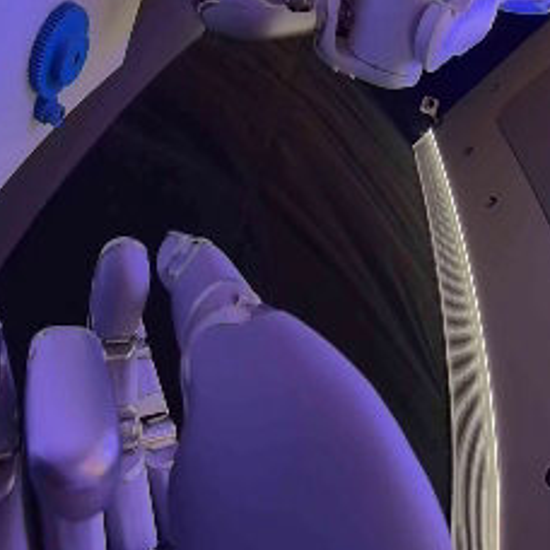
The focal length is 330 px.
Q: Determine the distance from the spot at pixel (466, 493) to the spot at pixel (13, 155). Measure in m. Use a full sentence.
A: The 3D distance between the spot at pixel (466, 493) and the spot at pixel (13, 155) comes to 1.96 meters.
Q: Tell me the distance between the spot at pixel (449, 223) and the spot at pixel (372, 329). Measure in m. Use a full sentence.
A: Going straight from the spot at pixel (449, 223) to the spot at pixel (372, 329) covers 1.52 meters.
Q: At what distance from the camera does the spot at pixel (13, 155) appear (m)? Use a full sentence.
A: The scene depth at the spot at pixel (13, 155) is 0.20 meters.
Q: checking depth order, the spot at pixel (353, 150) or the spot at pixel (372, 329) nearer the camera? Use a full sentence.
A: Between the spot at pixel (353, 150) and the spot at pixel (372, 329), the one closer to the camera is the spot at pixel (372, 329).
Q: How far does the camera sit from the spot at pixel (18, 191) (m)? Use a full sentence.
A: The camera sees the spot at pixel (18, 191) at a depth of 0.25 meters.
